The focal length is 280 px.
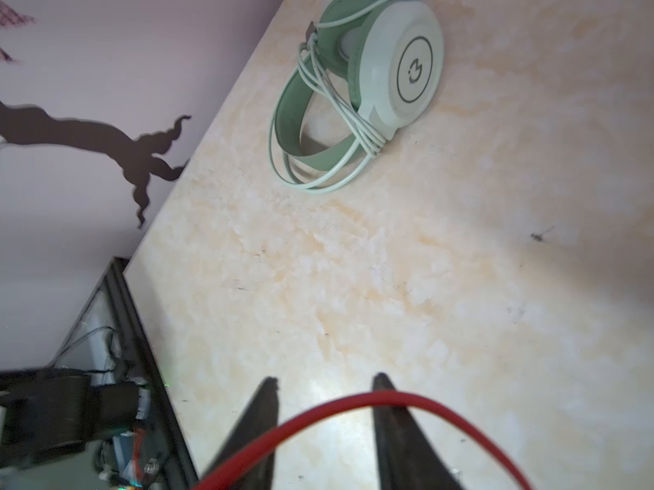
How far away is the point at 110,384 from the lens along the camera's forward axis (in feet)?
1.267

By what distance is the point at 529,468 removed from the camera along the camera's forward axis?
0.646ft

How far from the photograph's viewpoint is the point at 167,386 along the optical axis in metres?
0.406

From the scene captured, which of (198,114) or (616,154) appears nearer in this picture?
(616,154)

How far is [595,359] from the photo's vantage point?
191 mm

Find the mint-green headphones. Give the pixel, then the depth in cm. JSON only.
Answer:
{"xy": [393, 80], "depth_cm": 23.9}

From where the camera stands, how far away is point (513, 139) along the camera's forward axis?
24.6cm

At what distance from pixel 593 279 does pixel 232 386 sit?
0.367m

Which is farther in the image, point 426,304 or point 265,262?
point 265,262

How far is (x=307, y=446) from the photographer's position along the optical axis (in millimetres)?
280

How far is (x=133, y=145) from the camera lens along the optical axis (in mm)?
519

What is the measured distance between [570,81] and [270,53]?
43.6 cm

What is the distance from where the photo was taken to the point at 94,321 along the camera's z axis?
1.841ft

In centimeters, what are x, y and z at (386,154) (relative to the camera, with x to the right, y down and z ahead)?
(6.7, -9.7, 30.9)

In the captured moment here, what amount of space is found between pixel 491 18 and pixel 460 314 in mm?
288

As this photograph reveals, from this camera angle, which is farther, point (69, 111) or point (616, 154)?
point (69, 111)

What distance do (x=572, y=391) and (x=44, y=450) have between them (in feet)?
1.611

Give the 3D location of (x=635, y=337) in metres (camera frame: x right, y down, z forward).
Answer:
(0.200, 0.056, 0.184)

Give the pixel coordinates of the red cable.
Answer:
[367,401]
